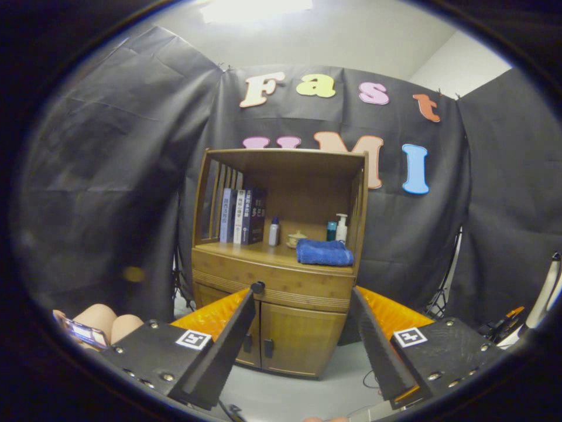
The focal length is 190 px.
Is the folded blue towel at (x=325, y=252) more distant from the camera than 40 cm?
Answer:
yes
Would you say the white pump bottle at (x=342, y=227) is behind the wooden cabinet at (x=277, y=264), depth-wise, from the camera's view?
Answer:
yes
Where along the depth axis is the spot at (x=348, y=88), counting from the camera (cm)? Leave out the unit.
Answer:
87.6
Estimate the real-world distance between the countertop at (x=253, y=250) and the small white bottle at (x=274, y=231). Use cm. Leave out the unit.
Answer:
15.8
Depth reading at the dark knob at (x=257, y=287) (cm)? Leave out the unit.
Answer:
51.0
I want to know how far the wooden cabinet at (x=277, y=264) is from the dark knob at (x=257, y=287). Use cm. Leave out the unit.
Answer:
9.7
What's the length of the vector from the folded blue towel at (x=325, y=252) to the white pump bottle at (x=342, y=227) (cm)? Leave out the unit.
Answer:
23.7
Which of these two is further from the camera: the small white bottle at (x=274, y=231), the countertop at (x=253, y=250)?
Answer:
small white bottle
